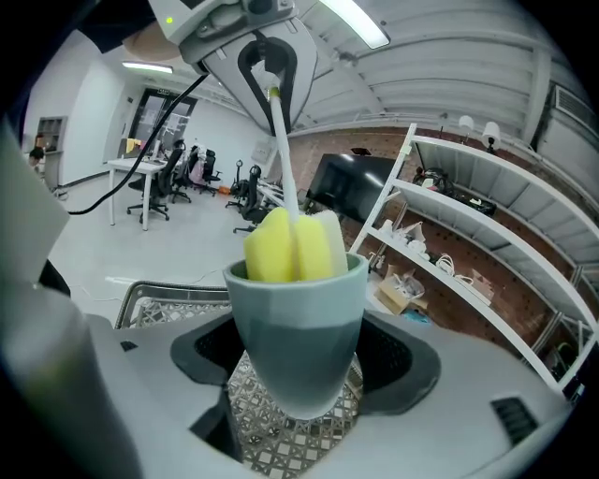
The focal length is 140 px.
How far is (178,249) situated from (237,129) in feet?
13.818

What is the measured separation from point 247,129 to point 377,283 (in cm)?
521.7

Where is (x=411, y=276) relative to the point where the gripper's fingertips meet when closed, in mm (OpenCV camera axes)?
(919, 245, 860)

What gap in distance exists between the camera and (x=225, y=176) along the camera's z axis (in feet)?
13.384

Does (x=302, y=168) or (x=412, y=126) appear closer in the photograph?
(x=412, y=126)

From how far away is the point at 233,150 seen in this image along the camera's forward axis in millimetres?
3792

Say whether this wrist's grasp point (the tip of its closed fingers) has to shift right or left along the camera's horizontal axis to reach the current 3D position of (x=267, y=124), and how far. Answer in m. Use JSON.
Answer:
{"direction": "left", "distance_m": 0.023}

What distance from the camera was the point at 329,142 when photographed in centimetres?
241.6

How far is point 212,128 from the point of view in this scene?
10.362 feet

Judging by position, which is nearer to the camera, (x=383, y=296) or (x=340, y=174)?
(x=383, y=296)

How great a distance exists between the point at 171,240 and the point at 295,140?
12.577 ft

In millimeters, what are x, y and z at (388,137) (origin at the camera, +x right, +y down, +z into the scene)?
(1214, -1405, 1497)

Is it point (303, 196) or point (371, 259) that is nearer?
point (371, 259)

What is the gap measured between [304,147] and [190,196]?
3.025 meters

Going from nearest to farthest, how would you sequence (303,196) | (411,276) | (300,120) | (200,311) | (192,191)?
1. (200,311)
2. (411,276)
3. (303,196)
4. (300,120)
5. (192,191)

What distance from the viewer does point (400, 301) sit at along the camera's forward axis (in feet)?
2.359

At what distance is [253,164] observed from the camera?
431.6cm

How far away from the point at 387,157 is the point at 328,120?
6.577 ft

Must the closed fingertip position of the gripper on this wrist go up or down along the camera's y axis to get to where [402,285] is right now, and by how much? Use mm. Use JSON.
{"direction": "down", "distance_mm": 284}

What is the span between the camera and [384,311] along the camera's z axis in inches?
32.37

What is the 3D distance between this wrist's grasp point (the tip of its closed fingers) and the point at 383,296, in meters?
0.991

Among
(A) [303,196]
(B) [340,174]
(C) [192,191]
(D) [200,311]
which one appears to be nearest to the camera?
(D) [200,311]

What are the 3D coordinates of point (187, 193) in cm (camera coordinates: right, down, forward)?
(-285.9, -119.7, 293.2)

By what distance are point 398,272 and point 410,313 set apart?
13.28 inches

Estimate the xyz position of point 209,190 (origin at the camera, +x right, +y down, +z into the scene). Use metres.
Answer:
(-2.809, -1.541, 3.787)

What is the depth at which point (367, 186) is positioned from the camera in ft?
4.201

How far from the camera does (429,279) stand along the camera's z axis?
1.054 m
